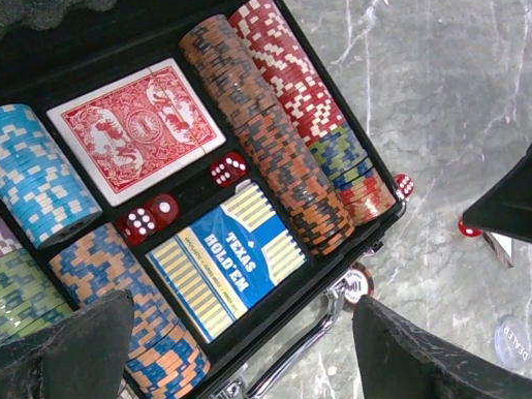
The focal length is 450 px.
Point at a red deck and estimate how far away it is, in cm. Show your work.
Pixel: (134, 125)
Opposite edges: (111, 84), (165, 177)
Apparent size = √((165 − 111)² + (177 − 84)²) = 108 px
Actual size ≈ 6.4 cm
Distance = focal length × actual size / apparent size = 450 × 6.4 / 108 = 26.7 cm
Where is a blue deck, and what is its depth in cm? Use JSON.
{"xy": [230, 262], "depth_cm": 28.3}
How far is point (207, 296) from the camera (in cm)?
27.2
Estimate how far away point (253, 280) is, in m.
0.29
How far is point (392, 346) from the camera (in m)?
0.10
